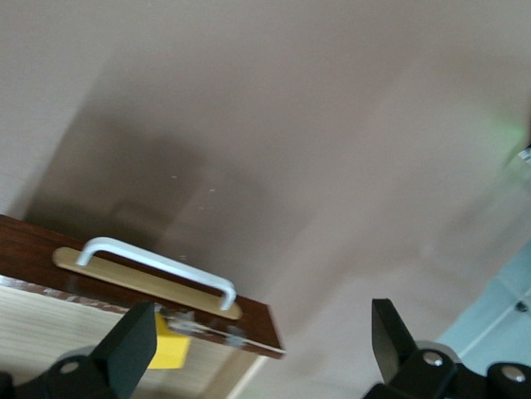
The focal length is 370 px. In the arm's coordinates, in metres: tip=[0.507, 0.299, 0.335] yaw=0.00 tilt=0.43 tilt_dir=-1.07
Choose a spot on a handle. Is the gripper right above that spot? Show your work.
Handle: at (159, 269)
Spot straight below the gripper: (218, 96)
Gap right in the picture ≈ -0.088 m
Gap up in the picture ≈ -0.156 m
Picture right, in the arm's axes = (cos(yaw), sin(yaw)) = (cos(0.00), sin(0.00)) = (1.000, 0.000)
Picture up, in the arm's axes = (-sin(yaw), cos(yaw)) = (0.000, 1.000)
Move = gap right × picture right + gap up × picture up = -0.088 × (1.000, 0.000) + (-0.156) × (0.000, 1.000) = (-0.088, -0.156) m
New position = tip + move = (0.507, 0.299) + (-0.088, -0.156) = (0.419, 0.143) m
Distance to move = √((-0.088)² + (-0.156)²) = 0.179 m
Lined up (within 0.02 m)? 0.179 ≥ 0.02, so no
